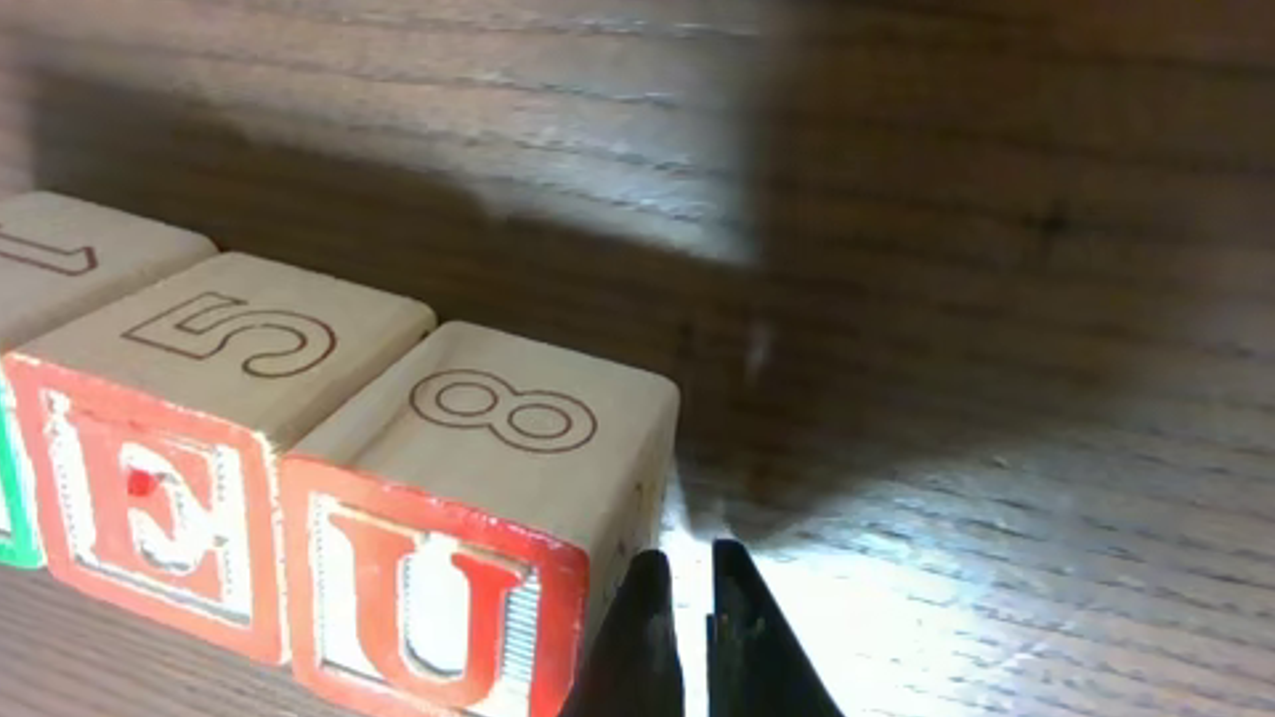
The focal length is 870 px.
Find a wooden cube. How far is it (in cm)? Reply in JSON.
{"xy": [181, 381], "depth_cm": 8.1}
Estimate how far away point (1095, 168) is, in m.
0.077
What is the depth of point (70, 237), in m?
0.100
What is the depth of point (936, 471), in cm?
9.2
